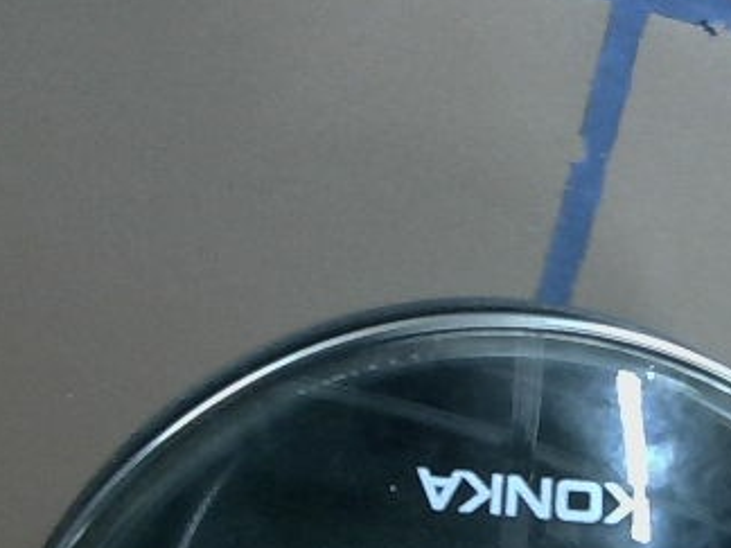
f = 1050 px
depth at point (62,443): 0.266 m
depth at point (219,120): 0.271 m
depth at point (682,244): 0.265 m
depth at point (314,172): 0.269 m
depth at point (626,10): 0.270 m
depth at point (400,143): 0.269 m
